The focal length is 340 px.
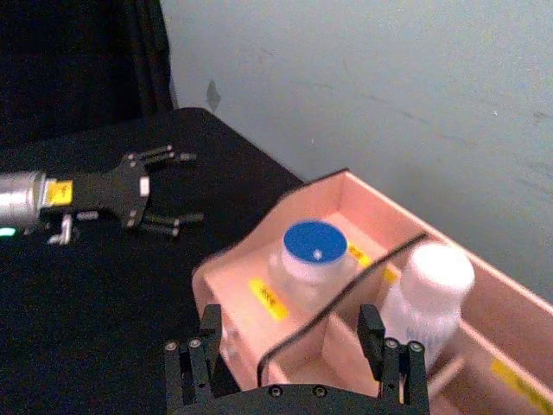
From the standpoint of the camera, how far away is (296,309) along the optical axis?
0.29 metres

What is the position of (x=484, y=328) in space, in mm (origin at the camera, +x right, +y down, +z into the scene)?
(175, 101, 281)

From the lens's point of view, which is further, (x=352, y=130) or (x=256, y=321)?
(x=352, y=130)

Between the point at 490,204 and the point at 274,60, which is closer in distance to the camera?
the point at 490,204

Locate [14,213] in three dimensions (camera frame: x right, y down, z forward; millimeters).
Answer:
(-238, 5, 308)

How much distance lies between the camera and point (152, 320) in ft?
1.23

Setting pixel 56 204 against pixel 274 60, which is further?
pixel 274 60

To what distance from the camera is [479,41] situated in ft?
0.97

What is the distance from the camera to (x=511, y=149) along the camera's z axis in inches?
12.09

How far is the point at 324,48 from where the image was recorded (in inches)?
17.52

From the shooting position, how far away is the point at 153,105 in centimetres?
94.6

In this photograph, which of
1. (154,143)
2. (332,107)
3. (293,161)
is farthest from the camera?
(154,143)

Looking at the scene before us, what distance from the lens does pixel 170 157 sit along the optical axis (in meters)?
0.37

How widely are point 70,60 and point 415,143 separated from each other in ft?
2.64

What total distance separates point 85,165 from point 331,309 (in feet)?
1.81

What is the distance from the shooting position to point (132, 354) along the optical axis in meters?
0.34

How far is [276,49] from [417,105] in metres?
0.26

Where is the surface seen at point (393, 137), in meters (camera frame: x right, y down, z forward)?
(0.143, -0.085, 0.408)

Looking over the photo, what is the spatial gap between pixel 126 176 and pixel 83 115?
0.66 metres

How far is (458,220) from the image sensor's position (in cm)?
37.9

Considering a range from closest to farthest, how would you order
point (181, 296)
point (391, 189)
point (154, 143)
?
point (181, 296)
point (391, 189)
point (154, 143)

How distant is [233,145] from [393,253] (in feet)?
1.53

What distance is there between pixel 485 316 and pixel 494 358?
64mm
